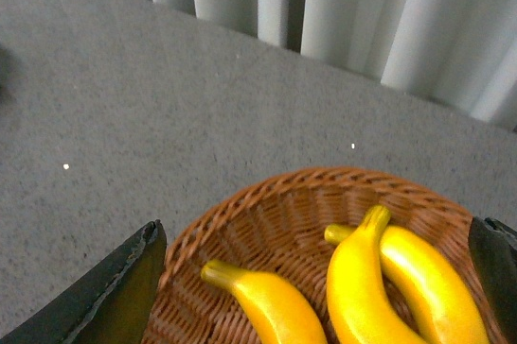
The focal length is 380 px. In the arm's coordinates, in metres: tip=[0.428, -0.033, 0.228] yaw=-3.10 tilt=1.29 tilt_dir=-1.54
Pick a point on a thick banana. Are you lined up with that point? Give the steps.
Thick banana: at (374, 337)
Where the gripper would land if lowered vertically: below the image
Gap right in the image ≈ 0.055 m
Gap up in the image ≈ 0.016 m
Image right, in the arm's axes = (cos(yaw), sin(yaw)) = (cos(-3.10), sin(-3.10)) = (-0.999, -0.042)
Image up, in the arm's axes = (-sin(yaw), cos(yaw)) = (0.042, -0.999)
Move = gap right · image right + gap up · image up = 0.055 · (-0.999, -0.042) + 0.016 · (0.042, -0.999) = (-0.054, -0.018) m
New position = tip + move = (0.428, -0.033) + (-0.054, -0.018) = (0.374, -0.051) m
Distance to move = √((-0.054)² + (-0.018)²) = 0.057 m
Lined up (within 0.02 m)? 0.057 ≥ 0.02, so no
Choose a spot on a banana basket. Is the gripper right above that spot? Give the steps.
Banana basket: at (267, 229)
Where the gripper would land if lowered vertically: below the image
Gap right in the image ≈ -0.009 m
Gap up in the image ≈ 0.103 m
Image right, in the arm's axes = (cos(yaw), sin(yaw)) = (cos(-3.10), sin(-3.10)) = (-0.999, -0.042)
Image up, in the arm's axes = (-sin(yaw), cos(yaw)) = (0.042, -0.999)
Move = gap right · image right + gap up · image up = -0.009 · (-0.999, -0.042) + 0.103 · (0.042, -0.999) = (0.013, -0.103) m
New position = tip + move = (0.428, -0.033) + (0.013, -0.103) = (0.441, -0.136) m
Distance to move = √(0.013² + (-0.103)²) = 0.104 m
Lined up (within 0.02 m)? 0.104 ≥ 0.02, so no
